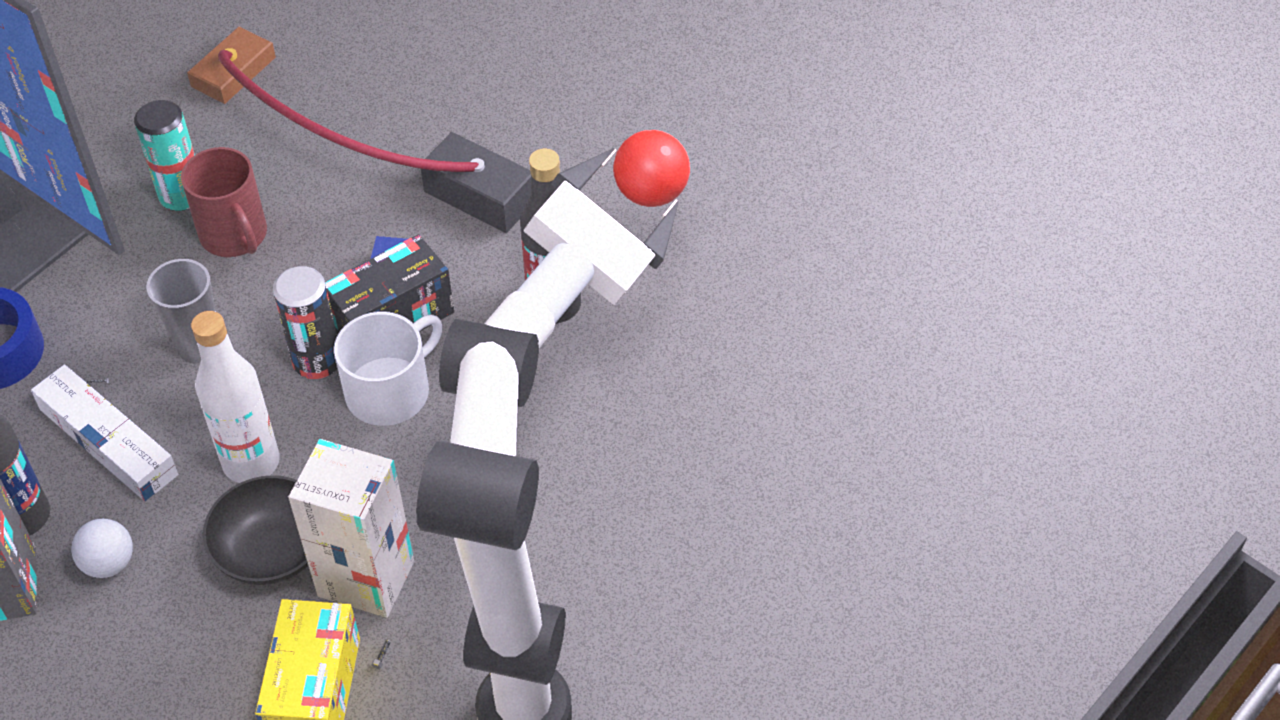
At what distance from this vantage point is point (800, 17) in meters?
2.311

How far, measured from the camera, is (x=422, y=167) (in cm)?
204.5

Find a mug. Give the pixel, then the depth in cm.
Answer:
(385, 357), 199.2 cm

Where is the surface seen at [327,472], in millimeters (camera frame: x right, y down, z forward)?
(-286, 103, 1689)

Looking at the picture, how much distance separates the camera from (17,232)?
2094mm

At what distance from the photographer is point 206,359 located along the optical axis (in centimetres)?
175.7

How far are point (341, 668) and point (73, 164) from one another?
564 mm

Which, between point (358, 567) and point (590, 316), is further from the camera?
point (590, 316)

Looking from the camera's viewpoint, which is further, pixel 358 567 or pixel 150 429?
pixel 150 429

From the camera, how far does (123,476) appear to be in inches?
74.18

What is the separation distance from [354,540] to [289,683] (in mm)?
143

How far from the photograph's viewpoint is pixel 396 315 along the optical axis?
6.333 feet

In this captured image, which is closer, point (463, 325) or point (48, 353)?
point (463, 325)

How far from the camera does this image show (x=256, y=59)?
2.239m

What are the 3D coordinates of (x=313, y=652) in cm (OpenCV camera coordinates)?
(-30.2, 27.1, 170.7)

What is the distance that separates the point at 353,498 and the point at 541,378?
36.0cm

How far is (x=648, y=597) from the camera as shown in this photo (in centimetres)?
181.9

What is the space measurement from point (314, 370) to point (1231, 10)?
1229 mm
